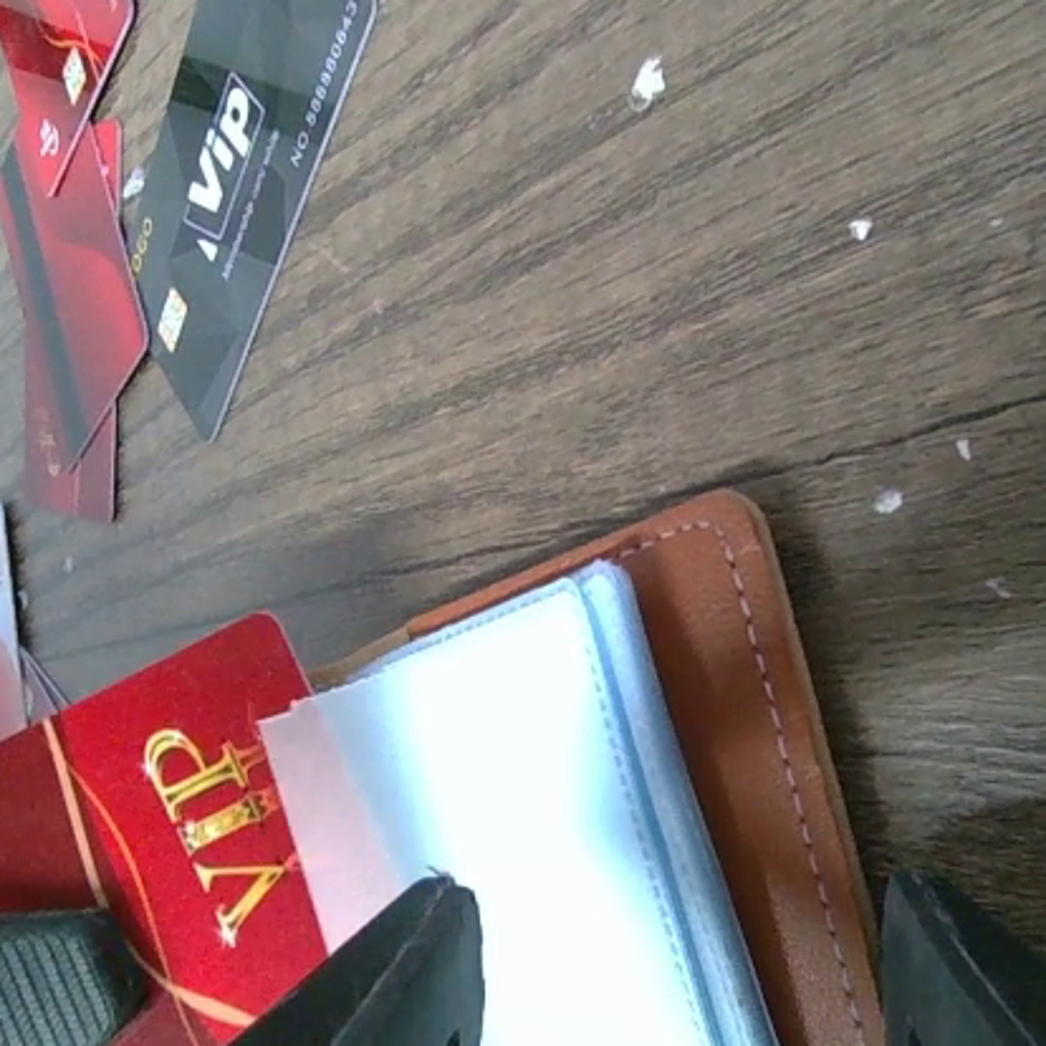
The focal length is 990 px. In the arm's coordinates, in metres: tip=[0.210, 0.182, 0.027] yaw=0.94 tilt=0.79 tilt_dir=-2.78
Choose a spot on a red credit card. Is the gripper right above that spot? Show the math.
Red credit card: pixel (61, 26)
Where the gripper would land: (729, 918)
Error right in the picture ~ -0.187 m
Error up in the picture ~ 0.154 m
Picture right, in the arm's axes = (cos(yaw), sin(yaw)) = (cos(0.94), sin(0.94)) = (0.590, 0.808)
Picture up, in the arm's axes = (-sin(yaw), cos(yaw)) = (-0.808, 0.590)
Move = error right * picture right + error up * picture up = -0.187 * (0.590, 0.808) + 0.154 * (-0.808, 0.590) = (-0.235, -0.060) m
Target = tip + move = (0.210, 0.182) + (-0.235, -0.060) = (-0.025, 0.122) m
Length of the move = sqrt((-0.235)**2 + (-0.060)**2) = 0.243 m
Lined up (within 0.02 m)? 0.243 >= 0.02, so no
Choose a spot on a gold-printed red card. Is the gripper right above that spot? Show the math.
Gold-printed red card: pixel (130, 804)
Where the gripper would land: (729, 918)
Error right in the picture ~ -0.076 m
Error up in the picture ~ 0.004 m
Picture right, in the arm's axes = (cos(yaw), sin(yaw)) = (cos(0.94), sin(0.94)) = (0.590, 0.808)
Picture up, in the arm's axes = (-sin(yaw), cos(yaw)) = (-0.808, 0.590)
Move = error right * picture right + error up * picture up = -0.076 * (0.590, 0.808) + 0.004 * (-0.808, 0.590) = (-0.048, -0.059) m
Target = tip + move = (0.210, 0.182) + (-0.048, -0.059) = (0.162, 0.123) m
Length of the move = sqrt((-0.048)**2 + (-0.059)**2) = 0.076 m
Lined up (within 0.02 m)? 0.076 >= 0.02, so no
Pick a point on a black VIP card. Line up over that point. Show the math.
Black VIP card: pixel (276, 41)
Where the gripper would land: (729, 918)
Error right in the picture ~ -0.099 m
Error up in the picture ~ 0.122 m
Picture right, in the arm's axes = (cos(yaw), sin(yaw)) = (cos(0.94), sin(0.94)) = (0.590, 0.808)
Picture up, in the arm's axes = (-sin(yaw), cos(yaw)) = (-0.808, 0.590)
Move = error right * picture right + error up * picture up = -0.099 * (0.590, 0.808) + 0.122 * (-0.808, 0.590) = (-0.157, -0.008) m
Target = tip + move = (0.210, 0.182) + (-0.157, -0.008) = (0.053, 0.174) m
Length of the move = sqrt((-0.157)**2 + (-0.008)**2) = 0.157 m
Lined up before moving (within 0.02 m)? 0.157 >= 0.02, so no
